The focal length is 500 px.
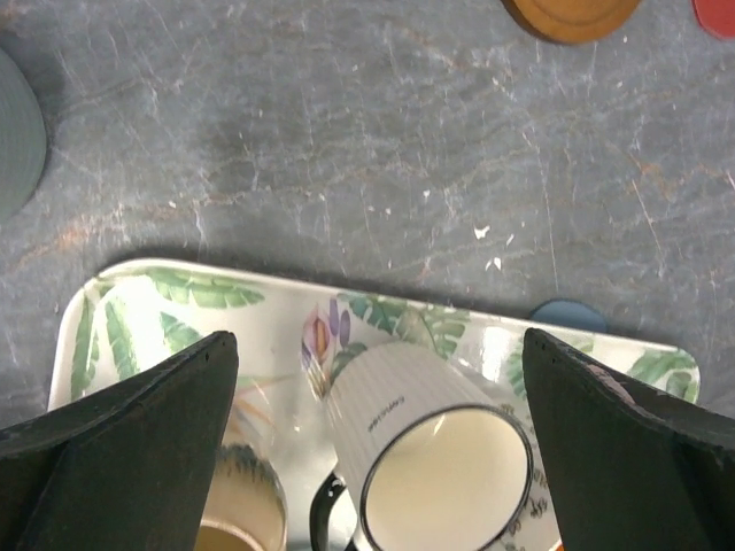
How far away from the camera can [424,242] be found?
1.014ft

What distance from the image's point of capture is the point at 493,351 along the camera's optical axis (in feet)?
1.103

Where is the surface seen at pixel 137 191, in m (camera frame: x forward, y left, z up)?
(0.258, 0.118, 0.043)

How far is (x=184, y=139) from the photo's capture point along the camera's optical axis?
0.258 m

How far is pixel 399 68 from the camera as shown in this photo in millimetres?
278

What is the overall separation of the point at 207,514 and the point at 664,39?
0.386 meters

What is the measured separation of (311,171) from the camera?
0.279m

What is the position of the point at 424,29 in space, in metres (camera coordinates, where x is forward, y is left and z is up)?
(0.276, -0.032, 0.138)

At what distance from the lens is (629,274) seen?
0.361 meters

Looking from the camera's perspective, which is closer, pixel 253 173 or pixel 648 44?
pixel 253 173

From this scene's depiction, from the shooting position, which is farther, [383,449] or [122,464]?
[383,449]

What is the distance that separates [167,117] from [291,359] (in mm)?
148

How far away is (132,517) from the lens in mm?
88

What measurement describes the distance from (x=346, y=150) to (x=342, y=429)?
0.152 meters

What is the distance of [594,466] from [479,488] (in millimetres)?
162

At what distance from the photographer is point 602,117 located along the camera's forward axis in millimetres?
322

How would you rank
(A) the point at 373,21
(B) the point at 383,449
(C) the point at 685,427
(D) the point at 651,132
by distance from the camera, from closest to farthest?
(C) the point at 685,427
(B) the point at 383,449
(A) the point at 373,21
(D) the point at 651,132
